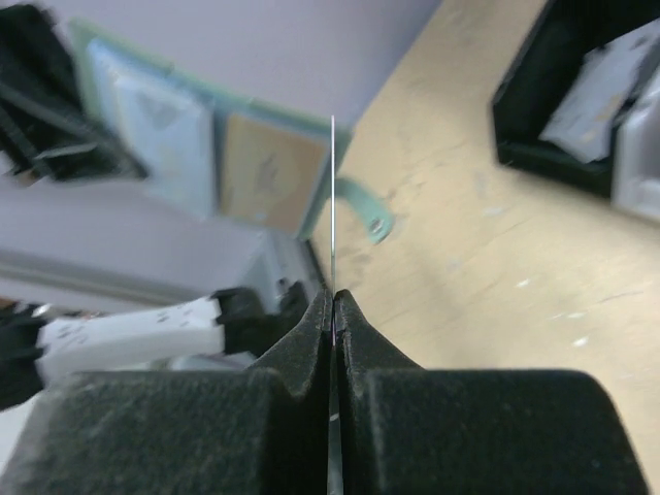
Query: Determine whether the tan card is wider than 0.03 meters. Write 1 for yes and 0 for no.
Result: 1
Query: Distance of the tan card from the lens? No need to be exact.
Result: In this image, the depth of the tan card is roughly 0.23 meters.
